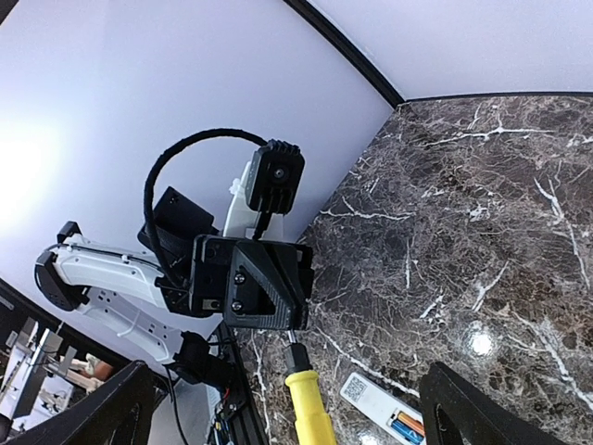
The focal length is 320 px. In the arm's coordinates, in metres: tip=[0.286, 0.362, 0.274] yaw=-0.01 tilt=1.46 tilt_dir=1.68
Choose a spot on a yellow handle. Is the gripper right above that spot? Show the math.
Yellow handle: at (313, 422)
Going straight down, the gripper lands at: (500, 443)
Offset right in the image ~ -0.041 m
Offset up in the image ~ 0.011 m
Image right, in the arm's axes = (cos(yaw), sin(yaw)) = (cos(-0.01), sin(-0.01)) = (1.000, -0.010)
Image up, in the arm's axes = (-sin(yaw), cos(yaw)) = (0.010, 1.000)
Move = offset right * image right + offset up * image up = -0.041 * (1.000, -0.010) + 0.011 * (0.010, 1.000) = (-0.041, 0.011) m
New position = tip + move = (0.286, 0.362) + (-0.041, 0.011) = (0.245, 0.373) m
Length of the move = sqrt((-0.041)**2 + 0.011**2) = 0.042 m
Lined up (within 0.02 m)? 0.042 >= 0.02, so no
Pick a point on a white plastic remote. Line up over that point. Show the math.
White plastic remote: at (387, 412)
Going straight down, the gripper lands at: (500, 443)
Offset right in the image ~ -0.103 m
Offset up in the image ~ 0.077 m
Image right, in the arm's axes = (cos(yaw), sin(yaw)) = (cos(-0.01), sin(-0.01)) = (1.000, -0.010)
Image up, in the arm's axes = (-sin(yaw), cos(yaw)) = (0.010, 1.000)
Move = offset right * image right + offset up * image up = -0.103 * (1.000, -0.010) + 0.077 * (0.010, 1.000) = (-0.102, 0.078) m
New position = tip + move = (0.286, 0.362) + (-0.102, 0.078) = (0.184, 0.440) m
Length of the move = sqrt((-0.102)**2 + 0.078**2) = 0.128 m
Lined up already (within 0.02 m)? 0.128 >= 0.02, so no
